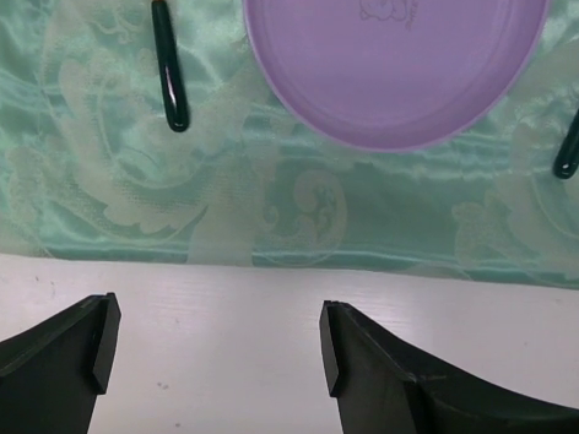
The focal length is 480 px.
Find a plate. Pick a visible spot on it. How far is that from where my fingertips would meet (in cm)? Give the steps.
Where the fingertips would meet: pixel (215, 309), depth ≈ 14.9 cm
Plate: pixel (389, 52), depth ≈ 32.6 cm
Ahead = object depth - fingertip depth = 32.6 - 14.9 = 17.7 cm
Right of the fingertips ≈ 11.1 cm
Down from the fingertips ≈ -15.5 cm
Total distance = √(ahead² + right² + down²) = √(17.7² + 11.1² + (-15.5)²) = 26.0 cm
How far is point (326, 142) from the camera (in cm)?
34.0
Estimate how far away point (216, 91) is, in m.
0.326
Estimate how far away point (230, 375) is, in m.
0.400
